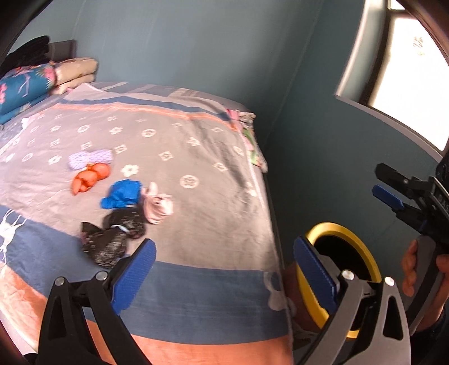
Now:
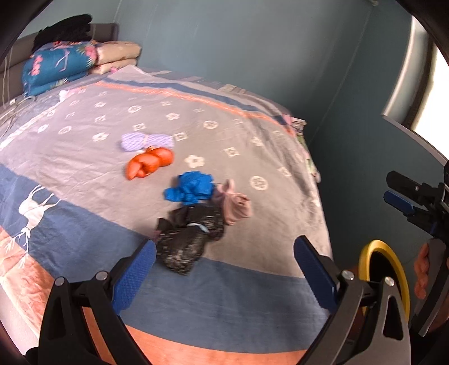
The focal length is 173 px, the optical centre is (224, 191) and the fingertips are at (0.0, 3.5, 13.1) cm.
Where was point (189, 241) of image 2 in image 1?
[110, 240]
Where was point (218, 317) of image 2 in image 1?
[141, 306]
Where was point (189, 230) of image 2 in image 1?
[111, 231]
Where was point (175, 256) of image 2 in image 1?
[100, 253]
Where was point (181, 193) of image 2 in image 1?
[112, 200]
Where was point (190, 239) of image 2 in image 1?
[111, 238]
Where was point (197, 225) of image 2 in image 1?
[118, 226]
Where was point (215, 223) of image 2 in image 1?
[134, 223]
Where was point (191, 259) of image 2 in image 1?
[113, 255]
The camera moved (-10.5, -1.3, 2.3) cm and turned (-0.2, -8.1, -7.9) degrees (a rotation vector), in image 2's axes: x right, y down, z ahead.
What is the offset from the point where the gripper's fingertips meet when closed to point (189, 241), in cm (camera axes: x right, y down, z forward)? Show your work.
Same point in image 1: (110, 240)
Lens distortion: too large to triangulate
Depth ≈ 21.3 cm
Right of the camera ≈ -4.5 cm
Down from the camera ≈ 6.5 cm
From the fingertips = (right, down, depth) - fingertips = (-4.5, 6.5, 21.3) - (0.0, 3.5, 13.1) = (-4.5, 3.0, 8.2) cm
Would closing now pinch that exact spot? no
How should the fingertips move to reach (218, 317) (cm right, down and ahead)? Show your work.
Same point in image 1: (141, 306)
Lens distortion: too large to triangulate
Depth ≈ 17.6 cm
Right of the camera ≈ -0.8 cm
Down from the camera ≈ 15.9 cm
From the fingertips = (right, down, depth) - fingertips = (-0.8, 15.9, 17.6) - (0.0, 3.5, 13.1) = (-0.8, 12.4, 4.5) cm
Would closing now pinch that exact spot? no
